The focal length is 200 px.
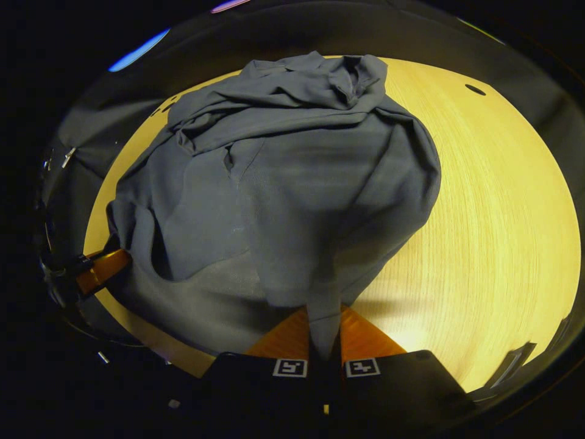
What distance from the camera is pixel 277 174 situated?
0.18m

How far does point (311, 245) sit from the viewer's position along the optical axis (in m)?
0.15

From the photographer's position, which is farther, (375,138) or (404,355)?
(375,138)

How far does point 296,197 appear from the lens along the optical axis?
0.556ft

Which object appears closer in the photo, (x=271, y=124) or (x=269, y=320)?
(x=269, y=320)

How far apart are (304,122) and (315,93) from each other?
2.03 inches

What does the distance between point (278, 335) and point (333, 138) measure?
20.4cm

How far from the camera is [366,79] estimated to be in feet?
0.57

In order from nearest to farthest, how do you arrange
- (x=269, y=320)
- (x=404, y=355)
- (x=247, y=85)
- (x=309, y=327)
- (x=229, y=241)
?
1. (x=404, y=355)
2. (x=309, y=327)
3. (x=269, y=320)
4. (x=229, y=241)
5. (x=247, y=85)

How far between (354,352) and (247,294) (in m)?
0.10

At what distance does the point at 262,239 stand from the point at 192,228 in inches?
3.20

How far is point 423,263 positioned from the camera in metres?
0.13

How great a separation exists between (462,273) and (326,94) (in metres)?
0.25

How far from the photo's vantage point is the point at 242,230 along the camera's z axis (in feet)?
0.55

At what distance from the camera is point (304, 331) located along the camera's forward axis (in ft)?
0.33

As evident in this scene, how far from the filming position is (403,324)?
0.365 ft

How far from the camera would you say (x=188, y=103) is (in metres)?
0.23

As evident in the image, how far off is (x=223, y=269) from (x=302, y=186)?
108mm

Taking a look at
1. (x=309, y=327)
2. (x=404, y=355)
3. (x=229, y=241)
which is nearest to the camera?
(x=404, y=355)

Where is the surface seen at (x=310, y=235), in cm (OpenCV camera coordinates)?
(1.4, 1.4, 15.3)

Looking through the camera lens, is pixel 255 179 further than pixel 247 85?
No

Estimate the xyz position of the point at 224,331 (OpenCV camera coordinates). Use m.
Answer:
(-0.063, 0.108, 0.137)

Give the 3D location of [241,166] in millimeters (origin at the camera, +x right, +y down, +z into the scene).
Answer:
(-54, -61, 191)
